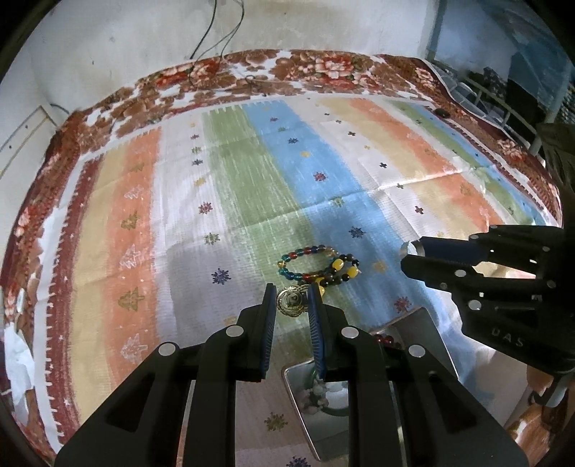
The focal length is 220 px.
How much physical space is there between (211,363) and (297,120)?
521 mm

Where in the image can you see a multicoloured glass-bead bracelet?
[298, 262]

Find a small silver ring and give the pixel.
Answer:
(410, 249)

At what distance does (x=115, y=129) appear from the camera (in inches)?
18.44

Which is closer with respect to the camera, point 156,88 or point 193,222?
point 193,222

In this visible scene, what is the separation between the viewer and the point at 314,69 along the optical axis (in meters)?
0.688

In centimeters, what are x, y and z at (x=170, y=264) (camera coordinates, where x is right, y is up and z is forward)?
(-15.7, -3.5, 25.5)

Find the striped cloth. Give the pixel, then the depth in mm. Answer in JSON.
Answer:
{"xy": [173, 216], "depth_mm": 299}

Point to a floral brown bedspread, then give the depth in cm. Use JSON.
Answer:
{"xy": [323, 68], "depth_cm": 69.3}

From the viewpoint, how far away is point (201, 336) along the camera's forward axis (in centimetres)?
20.8

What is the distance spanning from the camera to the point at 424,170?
0.400 m

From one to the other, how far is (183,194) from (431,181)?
1.551ft

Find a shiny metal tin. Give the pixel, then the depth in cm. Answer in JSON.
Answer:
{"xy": [428, 327], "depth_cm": 16.4}

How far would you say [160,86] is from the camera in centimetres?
59.6

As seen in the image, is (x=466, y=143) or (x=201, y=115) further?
(x=466, y=143)

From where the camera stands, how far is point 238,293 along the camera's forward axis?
243mm

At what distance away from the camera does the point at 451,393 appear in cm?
4.2

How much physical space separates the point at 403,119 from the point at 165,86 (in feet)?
2.826

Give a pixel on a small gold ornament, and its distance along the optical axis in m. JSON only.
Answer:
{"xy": [293, 301], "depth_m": 0.123}

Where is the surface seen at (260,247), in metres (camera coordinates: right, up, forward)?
(-0.039, -0.012, 0.281)

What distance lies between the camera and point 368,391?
0.049 meters

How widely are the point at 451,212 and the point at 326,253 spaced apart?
27.6cm

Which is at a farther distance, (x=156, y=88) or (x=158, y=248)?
(x=156, y=88)
